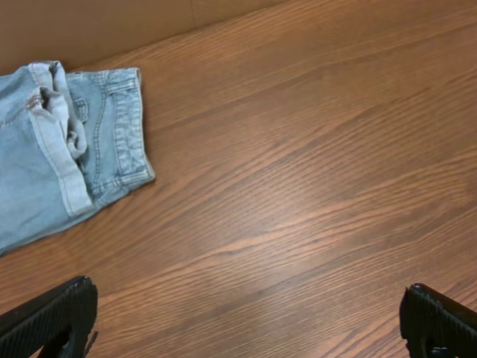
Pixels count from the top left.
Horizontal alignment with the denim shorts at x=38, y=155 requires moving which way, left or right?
Left, I think.
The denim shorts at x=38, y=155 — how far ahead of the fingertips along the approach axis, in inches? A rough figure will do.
Approximately 13 inches.
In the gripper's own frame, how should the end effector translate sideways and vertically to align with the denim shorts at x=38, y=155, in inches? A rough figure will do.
Move 11 inches to the left and 3 inches down.
